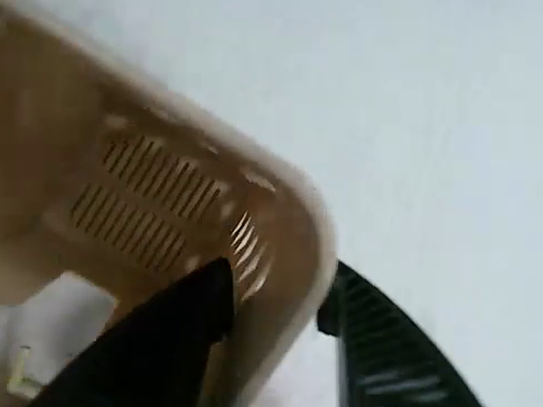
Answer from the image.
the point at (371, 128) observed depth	26.8 cm
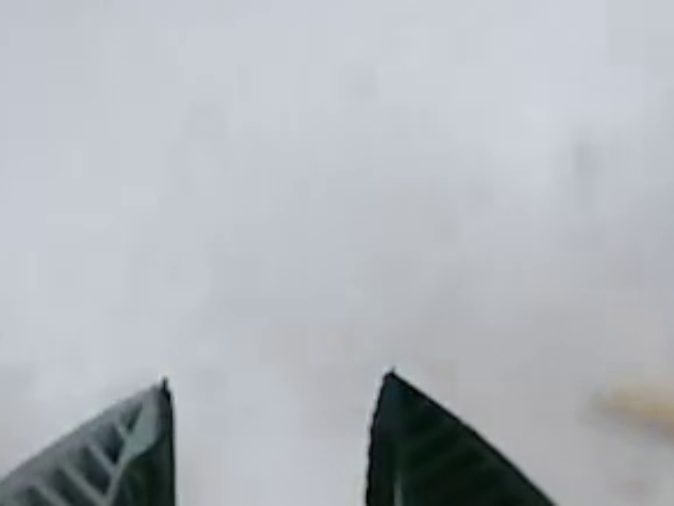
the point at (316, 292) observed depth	24.8 cm
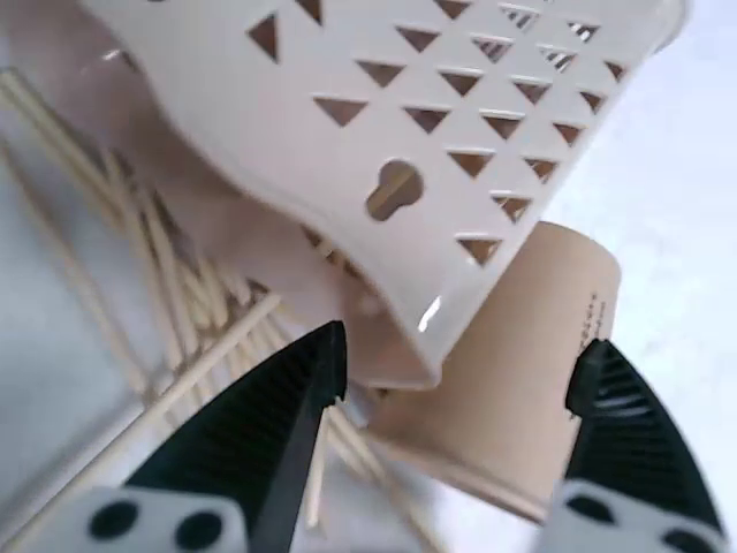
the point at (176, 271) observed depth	19.6 cm
